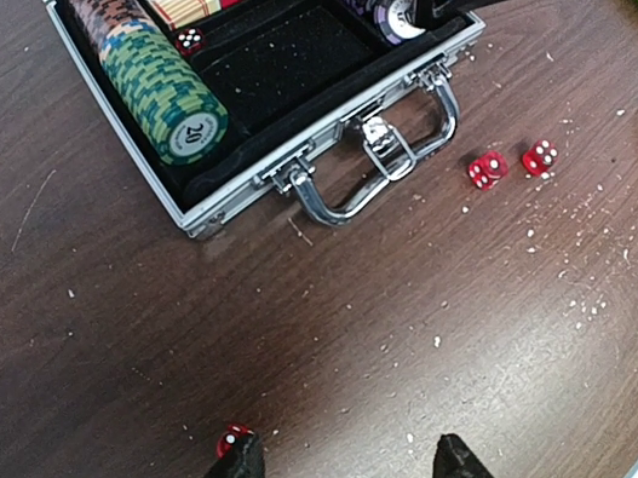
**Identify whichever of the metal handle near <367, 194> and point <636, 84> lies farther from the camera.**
Point <636, 84>.

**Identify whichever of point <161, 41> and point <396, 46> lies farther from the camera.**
Point <396, 46>.

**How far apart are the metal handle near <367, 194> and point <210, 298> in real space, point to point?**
Around 95 mm.

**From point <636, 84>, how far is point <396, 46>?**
Around 212 mm.

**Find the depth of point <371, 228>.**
Around 207 mm.

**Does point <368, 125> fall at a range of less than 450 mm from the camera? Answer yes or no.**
Yes.

